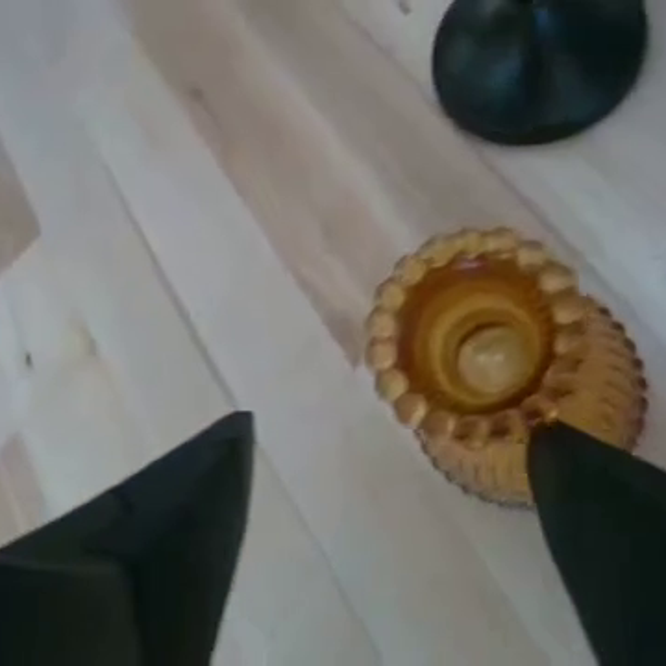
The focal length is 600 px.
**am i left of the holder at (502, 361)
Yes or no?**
Yes

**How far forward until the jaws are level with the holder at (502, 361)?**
~0.006 m

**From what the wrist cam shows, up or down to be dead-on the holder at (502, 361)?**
Up

